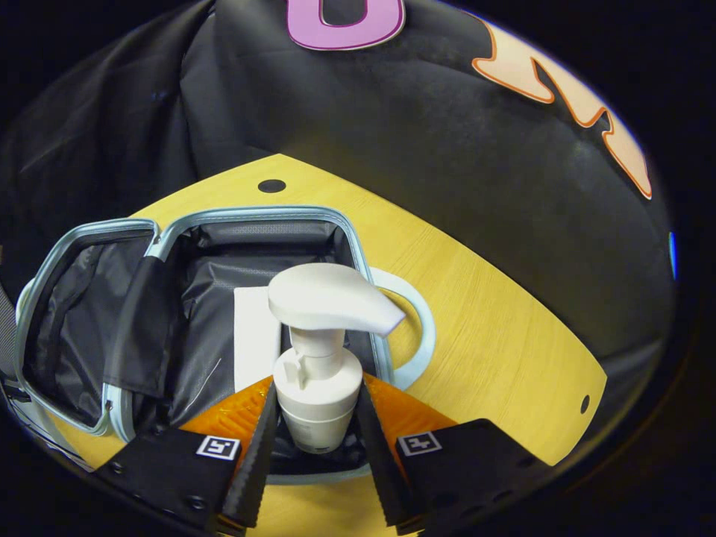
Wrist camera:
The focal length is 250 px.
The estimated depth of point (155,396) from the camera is 12 centimeters.
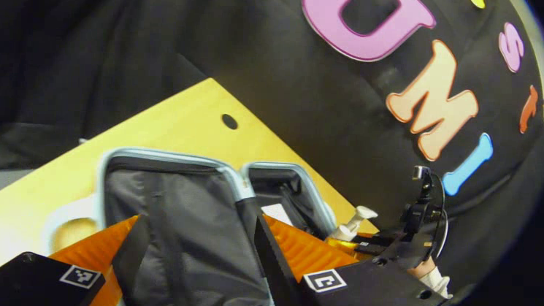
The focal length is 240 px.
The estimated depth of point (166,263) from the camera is 24 centimeters.
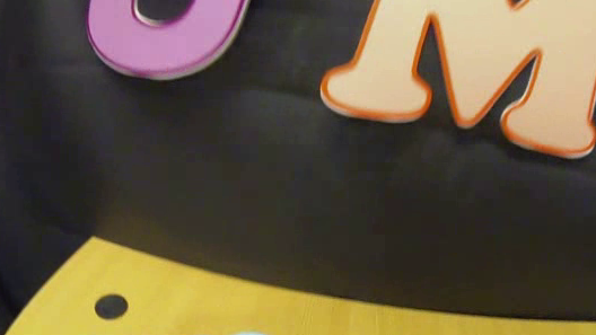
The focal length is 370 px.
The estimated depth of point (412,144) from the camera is 40 centimeters.
